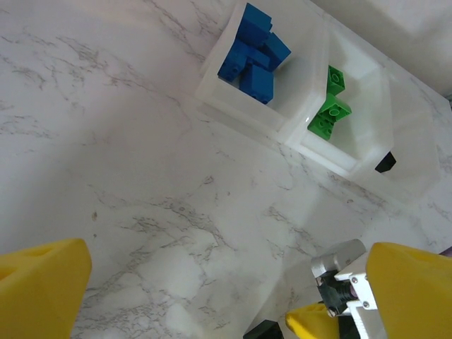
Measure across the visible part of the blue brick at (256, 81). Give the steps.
Actual size ≈ 4.3 cm
Endpoints: (243, 74), (273, 91)
Size in the image = sqrt((273 - 243)^2 + (91 - 74)^2) = 34 px
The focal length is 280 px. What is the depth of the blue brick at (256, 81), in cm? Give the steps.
Distance from the camera = focal length * actual size / size in the image = 280 * 4.3 / 34 = 35.4 cm
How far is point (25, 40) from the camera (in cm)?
25.1
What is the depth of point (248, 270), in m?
0.286
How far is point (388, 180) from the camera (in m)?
0.383
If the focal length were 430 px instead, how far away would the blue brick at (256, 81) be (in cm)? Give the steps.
Distance from the camera = focal length * actual size / size in the image = 430 * 4.3 / 34 = 54.4 cm
